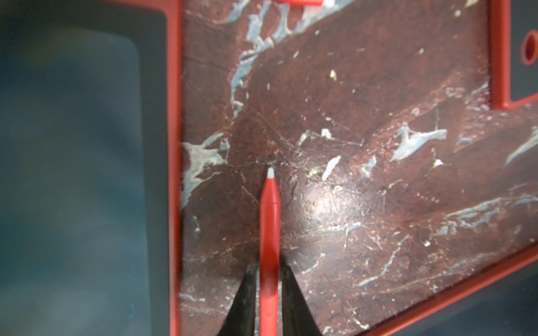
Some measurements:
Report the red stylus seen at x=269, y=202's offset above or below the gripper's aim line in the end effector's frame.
up 3.8 cm
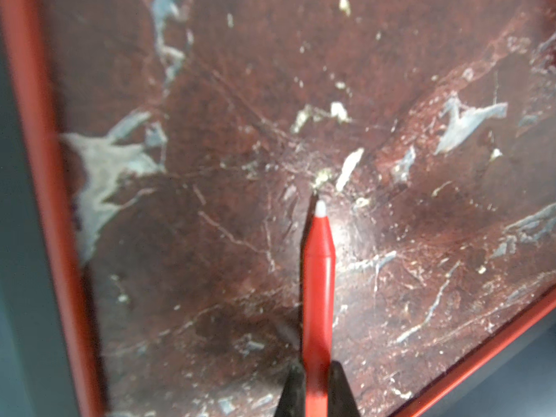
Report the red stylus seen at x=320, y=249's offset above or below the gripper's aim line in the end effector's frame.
up 4.5 cm
